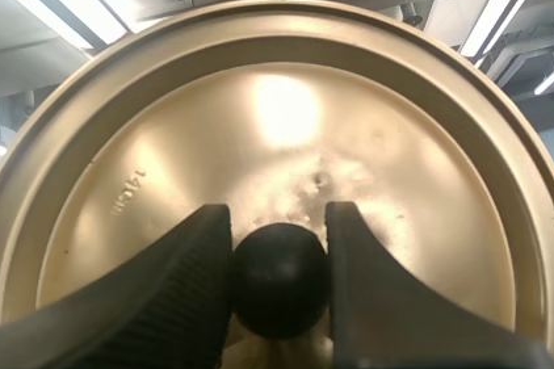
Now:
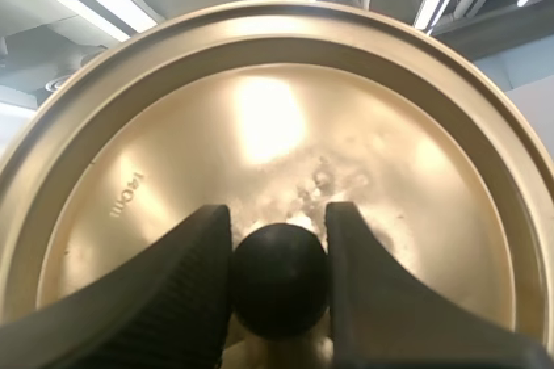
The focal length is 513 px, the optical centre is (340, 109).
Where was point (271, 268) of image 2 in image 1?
moved
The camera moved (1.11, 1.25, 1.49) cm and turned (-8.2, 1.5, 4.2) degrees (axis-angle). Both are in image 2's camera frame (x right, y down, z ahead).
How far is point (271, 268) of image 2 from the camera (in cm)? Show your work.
Same point in image 1: it moved, so can't triangulate
Estimated depth ≈ 11.8 cm
